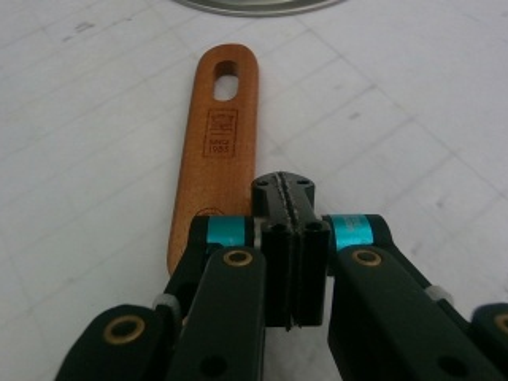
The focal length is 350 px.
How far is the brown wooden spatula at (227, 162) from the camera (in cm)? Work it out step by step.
Physical size ~ 2.4 cm
Endpoints: (183, 156), (252, 166)
Size in the image = sqrt((252 - 183)**2 + (166 - 156)**2) = 70 px
Distance from the camera = focal length * physical size / size in the image = 350 * 2.4 / 70 = 12.0 cm
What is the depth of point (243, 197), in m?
0.098
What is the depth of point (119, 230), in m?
0.113
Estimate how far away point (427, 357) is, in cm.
4.6
